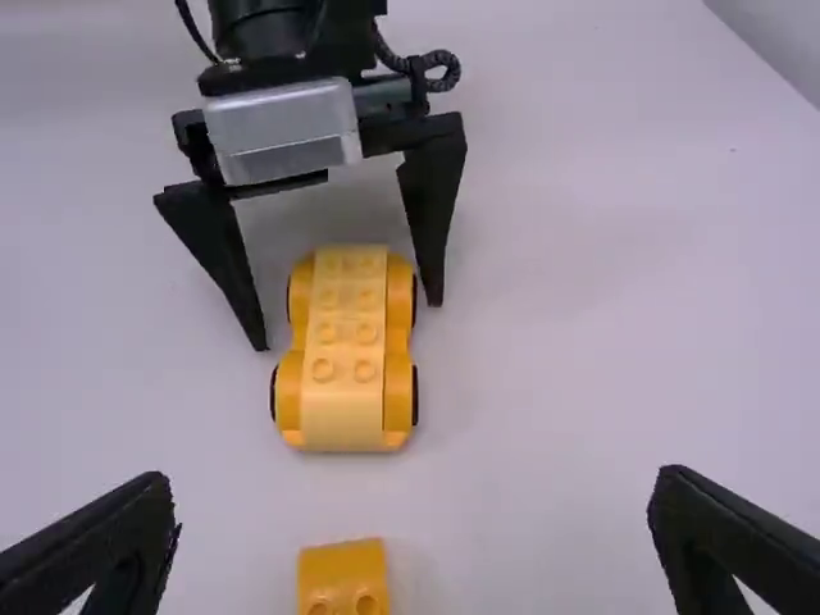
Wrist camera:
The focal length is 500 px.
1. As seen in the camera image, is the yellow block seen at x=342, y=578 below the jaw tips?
yes
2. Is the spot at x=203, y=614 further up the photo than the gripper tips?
no
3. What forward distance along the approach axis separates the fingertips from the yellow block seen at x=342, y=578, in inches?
1.9
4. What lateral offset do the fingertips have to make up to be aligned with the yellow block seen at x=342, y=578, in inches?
left 1.0
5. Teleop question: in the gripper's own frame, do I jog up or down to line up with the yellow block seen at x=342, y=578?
down
